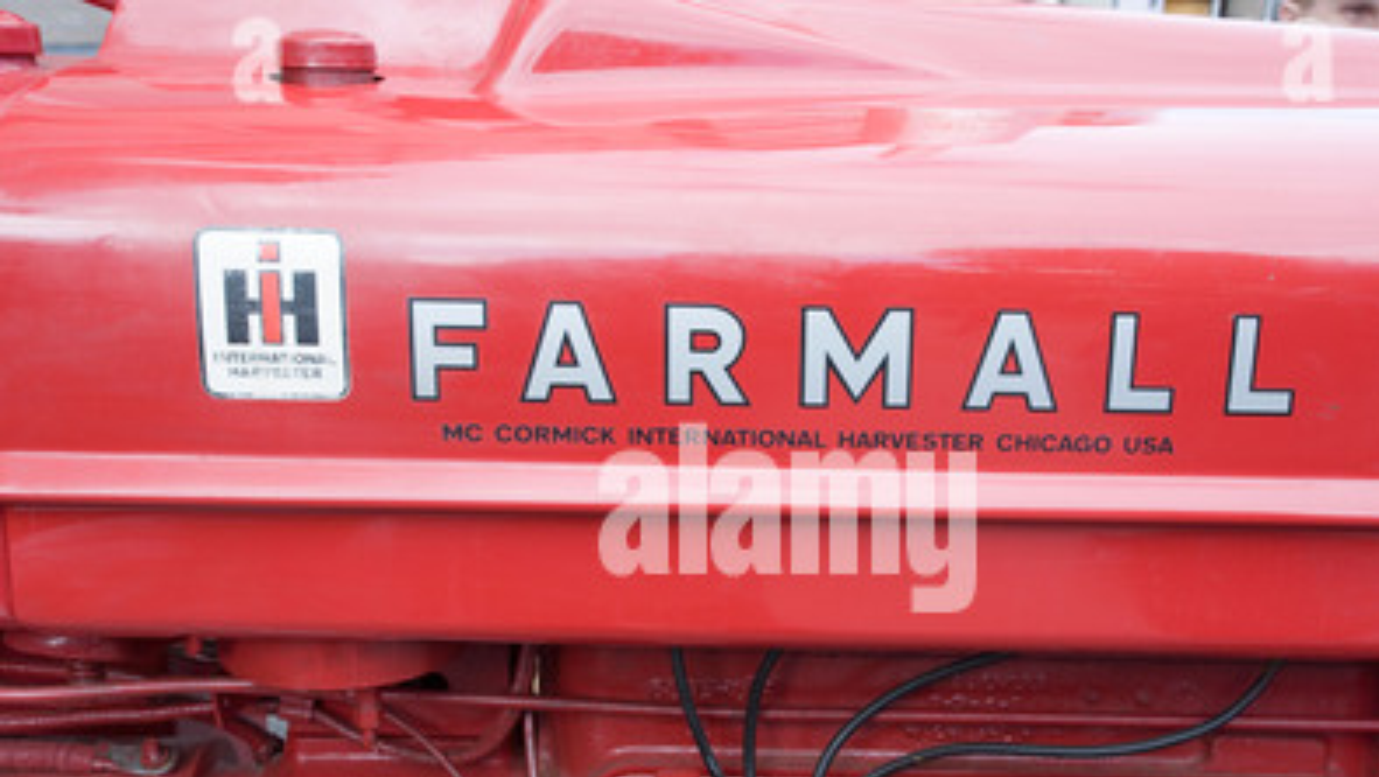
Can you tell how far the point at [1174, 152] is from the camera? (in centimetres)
132 cm
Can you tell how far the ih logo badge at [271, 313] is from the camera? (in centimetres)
127 cm
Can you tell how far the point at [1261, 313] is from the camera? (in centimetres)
128 cm
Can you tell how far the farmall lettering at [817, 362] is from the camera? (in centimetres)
128 cm
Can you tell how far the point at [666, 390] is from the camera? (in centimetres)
128 cm
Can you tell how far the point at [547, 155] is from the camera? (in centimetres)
131 cm
